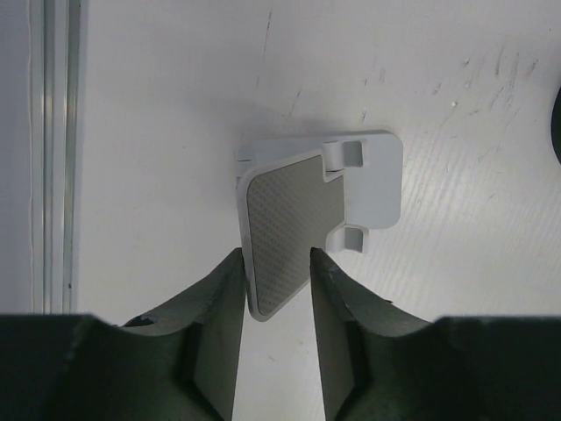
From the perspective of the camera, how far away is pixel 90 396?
37mm

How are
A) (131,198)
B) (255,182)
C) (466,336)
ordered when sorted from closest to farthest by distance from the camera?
(466,336) → (255,182) → (131,198)

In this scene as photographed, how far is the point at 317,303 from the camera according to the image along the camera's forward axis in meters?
0.12

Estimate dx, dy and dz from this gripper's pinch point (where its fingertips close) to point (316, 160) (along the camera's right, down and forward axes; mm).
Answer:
(20, -47, 35)

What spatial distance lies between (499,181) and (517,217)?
0.03 meters

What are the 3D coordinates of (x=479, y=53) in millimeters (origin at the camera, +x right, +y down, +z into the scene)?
(124, -102, 213)

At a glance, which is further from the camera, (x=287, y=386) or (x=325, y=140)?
(x=287, y=386)

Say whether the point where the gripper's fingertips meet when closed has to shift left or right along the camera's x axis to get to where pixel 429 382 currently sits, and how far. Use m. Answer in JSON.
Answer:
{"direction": "right", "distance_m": 0.018}

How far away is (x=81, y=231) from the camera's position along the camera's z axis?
27.4 cm

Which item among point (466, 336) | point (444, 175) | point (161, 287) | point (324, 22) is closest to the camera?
point (466, 336)

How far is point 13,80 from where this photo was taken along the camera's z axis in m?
0.24

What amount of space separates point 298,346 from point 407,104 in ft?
0.68

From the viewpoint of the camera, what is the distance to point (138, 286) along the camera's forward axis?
28.5cm

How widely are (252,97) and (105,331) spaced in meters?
0.21

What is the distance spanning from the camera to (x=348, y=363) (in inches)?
2.65

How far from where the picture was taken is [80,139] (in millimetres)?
251

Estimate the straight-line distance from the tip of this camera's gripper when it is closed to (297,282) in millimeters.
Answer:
28

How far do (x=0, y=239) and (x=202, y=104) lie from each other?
20.0 centimetres

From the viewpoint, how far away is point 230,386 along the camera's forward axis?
0.353 ft

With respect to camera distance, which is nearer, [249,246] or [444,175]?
[249,246]

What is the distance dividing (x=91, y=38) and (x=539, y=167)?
31.5cm

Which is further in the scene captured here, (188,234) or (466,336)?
(188,234)

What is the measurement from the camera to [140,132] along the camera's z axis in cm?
24.6

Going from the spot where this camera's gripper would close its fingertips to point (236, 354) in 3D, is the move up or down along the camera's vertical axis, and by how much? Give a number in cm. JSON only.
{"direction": "down", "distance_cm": 3.1}

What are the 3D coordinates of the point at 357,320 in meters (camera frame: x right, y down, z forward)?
(0.016, 0.022, 0.073)

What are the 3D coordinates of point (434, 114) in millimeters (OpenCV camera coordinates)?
(100, -67, 226)

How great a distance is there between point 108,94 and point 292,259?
0.18m
